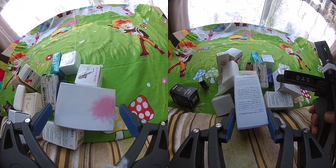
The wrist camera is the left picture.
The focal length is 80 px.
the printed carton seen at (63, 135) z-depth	10 centimeters
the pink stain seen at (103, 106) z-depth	11 centimeters
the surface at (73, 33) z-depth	29 centimeters
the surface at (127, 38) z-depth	20 centimeters
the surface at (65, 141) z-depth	10 centimeters
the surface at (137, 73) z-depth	15 centimeters
